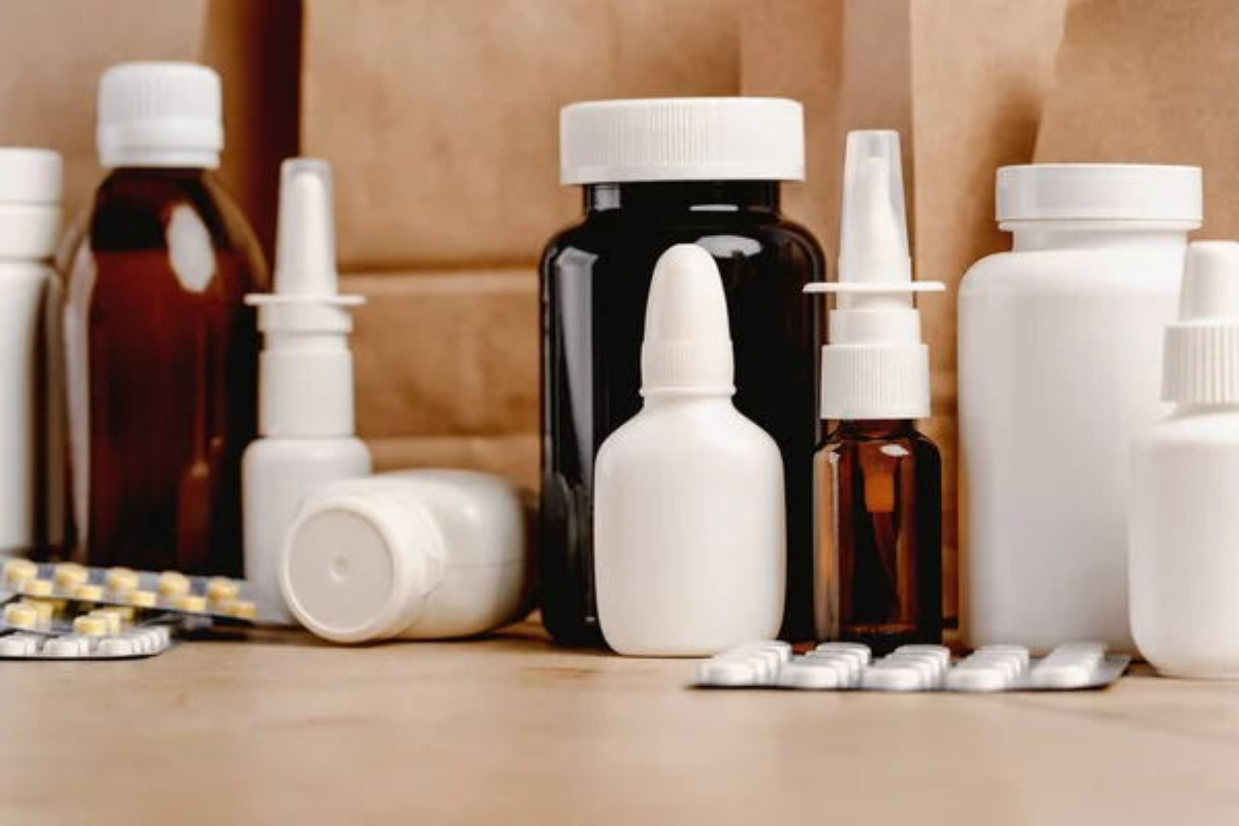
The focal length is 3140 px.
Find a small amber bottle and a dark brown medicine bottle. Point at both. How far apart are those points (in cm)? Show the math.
Small amber bottle: at (876, 426), depth ≈ 67.0 cm
Dark brown medicine bottle: at (608, 306), depth ≈ 69.9 cm
Gap in the image plane ≈ 6.3 cm
Depth gap = 69.9 - 67.0 = 2.9 cm
Straight-line distance = √(gap in the image plane² + depth gap²) = √(6.3² + 2.9²) = 6.9 cm
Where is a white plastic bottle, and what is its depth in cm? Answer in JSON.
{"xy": [1062, 393], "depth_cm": 66.3}
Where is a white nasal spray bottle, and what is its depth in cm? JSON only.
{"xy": [300, 376], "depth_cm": 74.3}
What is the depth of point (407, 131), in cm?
80.7
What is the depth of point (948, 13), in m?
0.739
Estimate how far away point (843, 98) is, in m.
0.761
